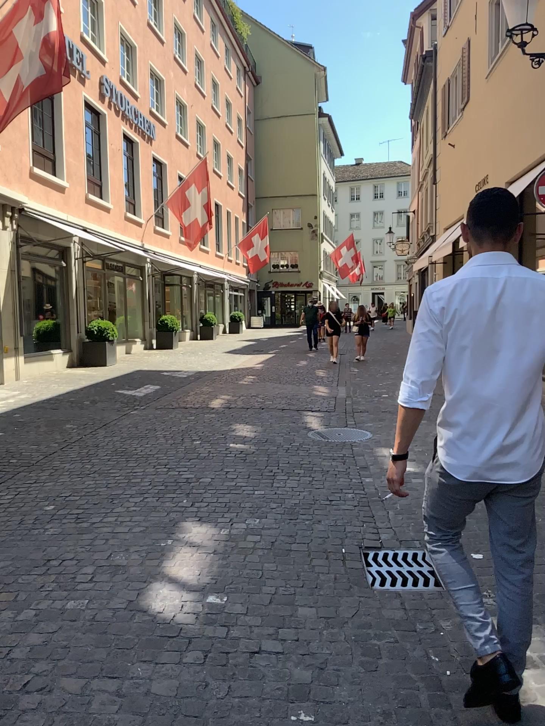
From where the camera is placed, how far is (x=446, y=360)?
1.96m

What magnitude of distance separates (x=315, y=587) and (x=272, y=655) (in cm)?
65

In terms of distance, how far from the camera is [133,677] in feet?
7.36

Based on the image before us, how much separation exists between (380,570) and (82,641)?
1544 mm

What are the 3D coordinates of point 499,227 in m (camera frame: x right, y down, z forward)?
(0.72, -0.43, 1.93)

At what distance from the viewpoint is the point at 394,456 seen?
2096 millimetres

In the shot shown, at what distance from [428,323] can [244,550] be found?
206cm

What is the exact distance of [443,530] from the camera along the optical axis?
207cm

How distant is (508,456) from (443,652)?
1029 millimetres

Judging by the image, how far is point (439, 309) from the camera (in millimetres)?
1891

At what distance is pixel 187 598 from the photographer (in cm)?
287

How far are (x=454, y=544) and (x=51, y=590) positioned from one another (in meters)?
2.01

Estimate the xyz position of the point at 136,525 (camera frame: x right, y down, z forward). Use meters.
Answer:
(-0.88, 1.05, 3.87)

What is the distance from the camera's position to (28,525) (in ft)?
12.9

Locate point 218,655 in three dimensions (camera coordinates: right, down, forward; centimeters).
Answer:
(-22, 116, 239)

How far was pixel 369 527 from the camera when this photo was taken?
12.7 ft

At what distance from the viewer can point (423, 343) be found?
6.37 ft
